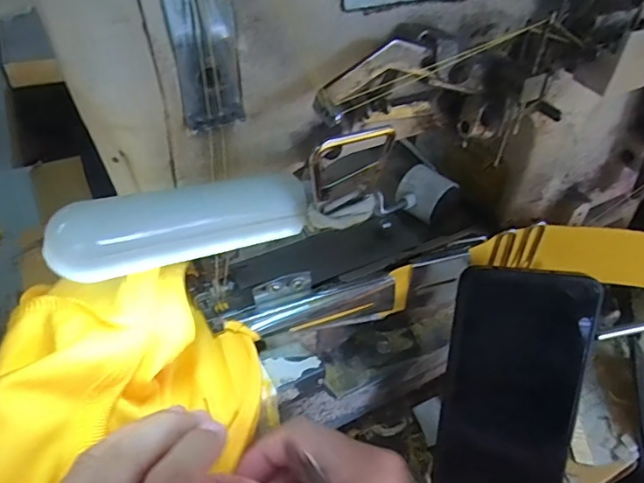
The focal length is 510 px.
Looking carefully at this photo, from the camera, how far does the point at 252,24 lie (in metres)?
0.166

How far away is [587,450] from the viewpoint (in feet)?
1.175

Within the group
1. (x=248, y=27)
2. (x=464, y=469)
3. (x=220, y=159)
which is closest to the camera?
(x=248, y=27)

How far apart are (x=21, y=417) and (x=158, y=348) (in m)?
0.056

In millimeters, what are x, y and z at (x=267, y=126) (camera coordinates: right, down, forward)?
(-21, -44, 197)

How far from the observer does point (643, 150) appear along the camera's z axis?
0.320 metres

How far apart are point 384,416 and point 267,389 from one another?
123 millimetres

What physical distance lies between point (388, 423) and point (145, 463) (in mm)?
207

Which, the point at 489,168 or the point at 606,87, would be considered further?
the point at 489,168

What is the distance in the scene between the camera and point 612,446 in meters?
0.362

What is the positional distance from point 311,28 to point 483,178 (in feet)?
0.728

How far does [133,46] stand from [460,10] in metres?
0.125

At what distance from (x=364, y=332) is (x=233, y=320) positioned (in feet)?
0.317

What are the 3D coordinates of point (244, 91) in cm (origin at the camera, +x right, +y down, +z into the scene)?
(-2.6, -5.2, 17.8)

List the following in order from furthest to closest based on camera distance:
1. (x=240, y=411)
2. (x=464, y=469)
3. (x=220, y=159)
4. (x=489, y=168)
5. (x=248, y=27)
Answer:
(x=489, y=168) → (x=464, y=469) → (x=240, y=411) → (x=220, y=159) → (x=248, y=27)

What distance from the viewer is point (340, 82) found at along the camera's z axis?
7.02 inches

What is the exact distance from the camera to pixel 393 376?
13.35 inches

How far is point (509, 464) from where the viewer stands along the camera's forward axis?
313mm

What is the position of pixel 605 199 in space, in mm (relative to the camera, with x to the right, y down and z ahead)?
(217, -32, 379)

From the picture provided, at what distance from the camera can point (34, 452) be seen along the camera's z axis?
0.201 metres

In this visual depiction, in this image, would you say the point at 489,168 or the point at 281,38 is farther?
the point at 489,168

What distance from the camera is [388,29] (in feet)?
0.619
